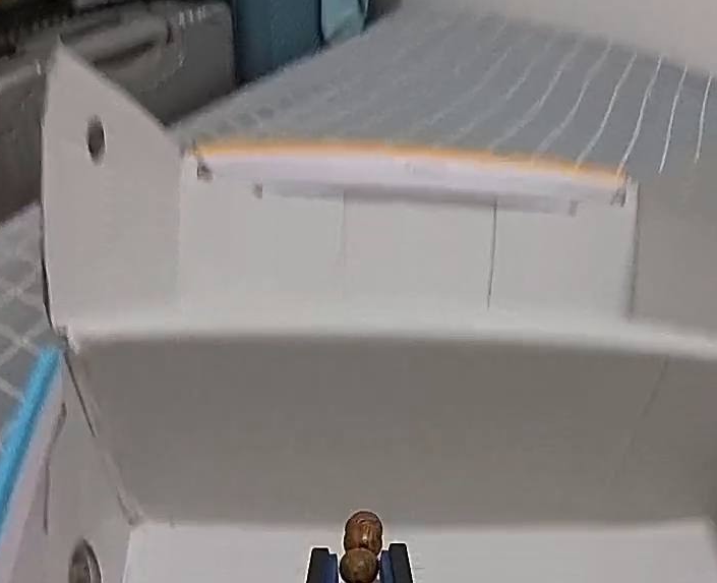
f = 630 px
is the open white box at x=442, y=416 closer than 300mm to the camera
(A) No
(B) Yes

B

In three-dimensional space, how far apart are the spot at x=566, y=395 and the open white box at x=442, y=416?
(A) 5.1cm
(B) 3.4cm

A

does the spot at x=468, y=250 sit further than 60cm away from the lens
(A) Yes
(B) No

B

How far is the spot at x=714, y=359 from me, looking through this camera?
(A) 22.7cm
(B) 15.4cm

A

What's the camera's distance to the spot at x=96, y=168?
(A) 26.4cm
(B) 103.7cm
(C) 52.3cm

A

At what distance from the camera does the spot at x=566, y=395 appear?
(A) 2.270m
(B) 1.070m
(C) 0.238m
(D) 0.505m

C

